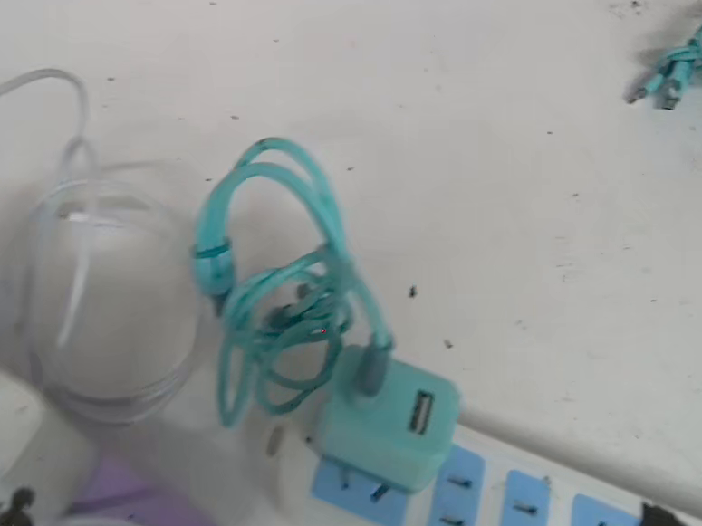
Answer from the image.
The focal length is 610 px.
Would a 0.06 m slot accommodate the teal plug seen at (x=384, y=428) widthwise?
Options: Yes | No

Yes

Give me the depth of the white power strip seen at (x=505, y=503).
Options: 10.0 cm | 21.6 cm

21.6 cm

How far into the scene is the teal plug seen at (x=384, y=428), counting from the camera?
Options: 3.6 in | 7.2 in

7.2 in

